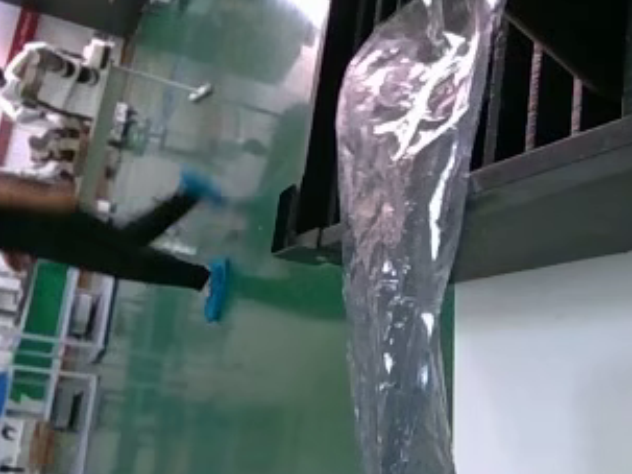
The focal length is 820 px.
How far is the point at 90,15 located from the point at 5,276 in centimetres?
281.0

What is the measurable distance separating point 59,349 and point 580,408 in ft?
20.782

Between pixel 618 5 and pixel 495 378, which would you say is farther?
pixel 495 378

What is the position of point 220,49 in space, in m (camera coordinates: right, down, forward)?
(-0.619, -1.218, 5.326)

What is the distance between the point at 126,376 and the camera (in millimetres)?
5791

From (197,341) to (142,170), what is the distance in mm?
2700

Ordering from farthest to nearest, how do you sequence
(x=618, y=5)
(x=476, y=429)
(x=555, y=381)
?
(x=476, y=429) → (x=555, y=381) → (x=618, y=5)

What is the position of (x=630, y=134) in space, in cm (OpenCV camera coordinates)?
(14.3, -4.6, 36.4)

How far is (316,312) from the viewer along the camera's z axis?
3.040 metres

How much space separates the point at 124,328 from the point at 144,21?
11.410 ft

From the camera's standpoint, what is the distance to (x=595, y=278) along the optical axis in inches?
22.26

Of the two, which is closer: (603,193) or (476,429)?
(603,193)

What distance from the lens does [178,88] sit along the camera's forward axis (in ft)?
20.422

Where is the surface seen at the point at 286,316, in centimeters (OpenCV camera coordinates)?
(-11.4, 31.7, 330.2)

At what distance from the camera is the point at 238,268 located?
4.033 meters

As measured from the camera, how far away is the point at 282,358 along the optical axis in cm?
325.6

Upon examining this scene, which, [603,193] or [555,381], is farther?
[555,381]

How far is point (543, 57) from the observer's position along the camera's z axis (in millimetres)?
468

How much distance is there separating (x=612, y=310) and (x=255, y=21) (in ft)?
14.248

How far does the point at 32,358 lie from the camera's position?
6.510 meters

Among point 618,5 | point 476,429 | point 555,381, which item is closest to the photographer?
point 618,5

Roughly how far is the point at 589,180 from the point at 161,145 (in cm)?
612.8

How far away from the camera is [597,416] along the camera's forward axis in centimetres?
53.3
